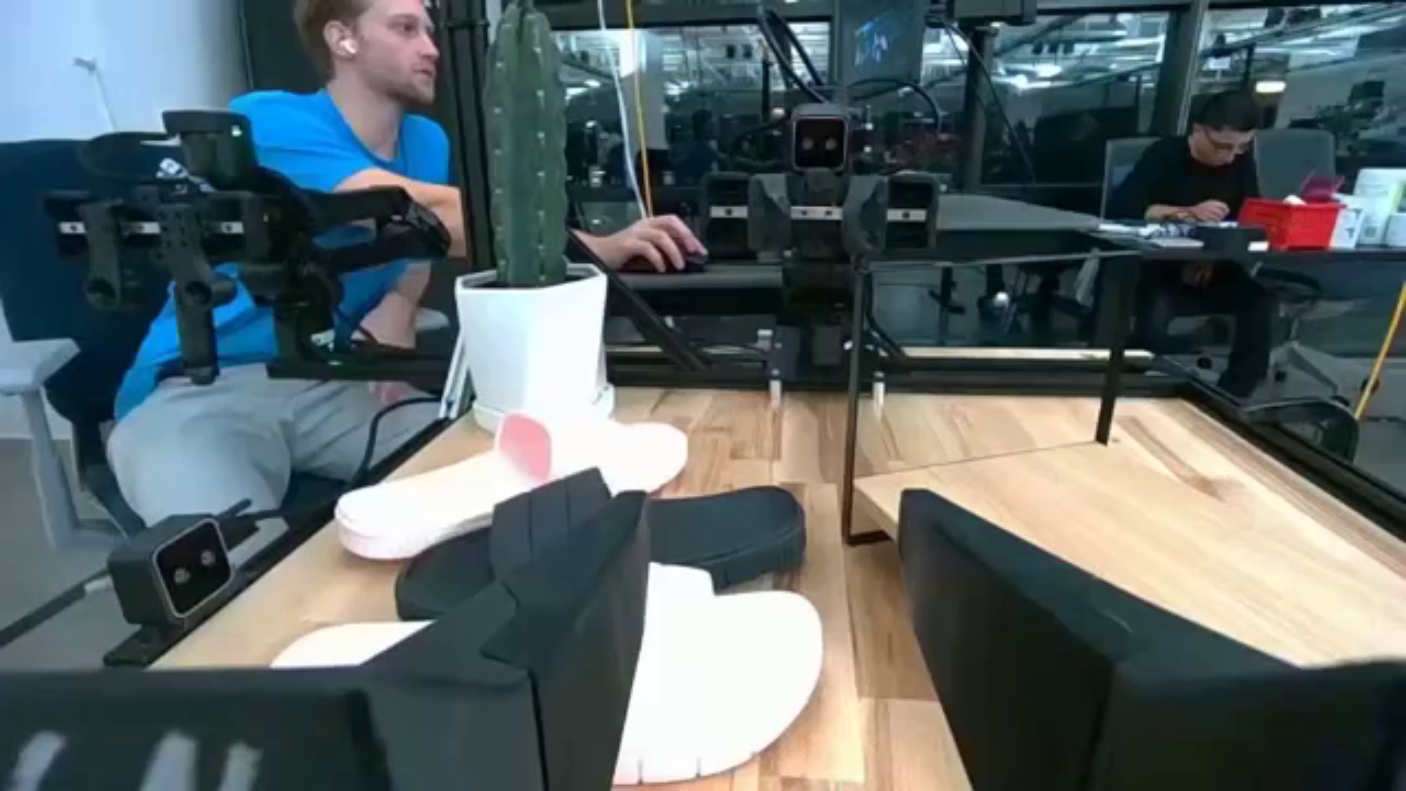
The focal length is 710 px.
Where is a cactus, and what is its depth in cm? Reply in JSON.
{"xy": [523, 97], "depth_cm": 57.4}
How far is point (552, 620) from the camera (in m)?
0.07
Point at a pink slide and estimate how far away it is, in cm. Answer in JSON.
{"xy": [403, 515], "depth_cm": 46.2}
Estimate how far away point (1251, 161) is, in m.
2.52
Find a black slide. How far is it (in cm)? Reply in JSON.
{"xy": [730, 535], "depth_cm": 43.3}
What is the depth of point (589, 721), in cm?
7.4
